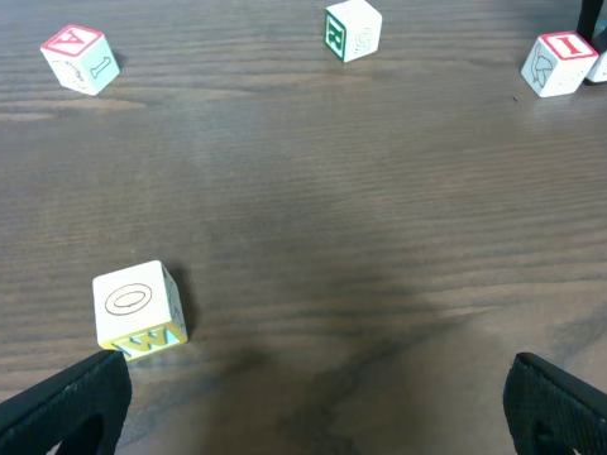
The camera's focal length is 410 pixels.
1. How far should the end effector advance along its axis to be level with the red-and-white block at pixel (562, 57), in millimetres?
217
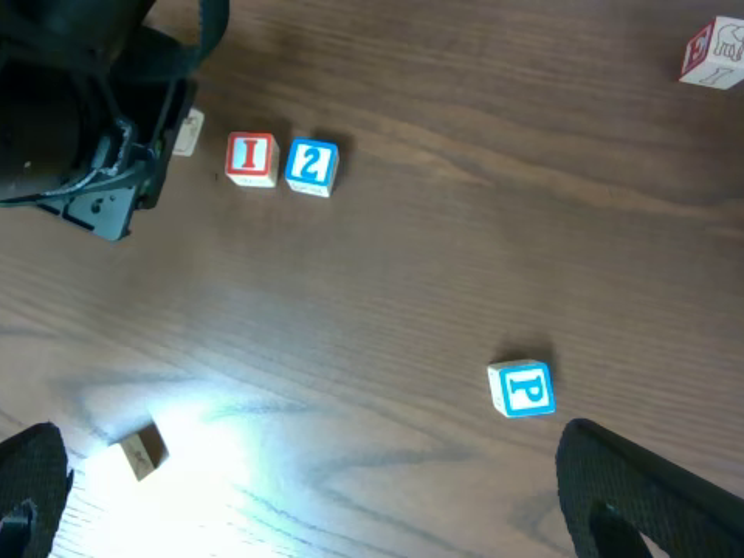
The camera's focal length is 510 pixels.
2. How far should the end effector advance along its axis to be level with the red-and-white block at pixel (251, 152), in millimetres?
271
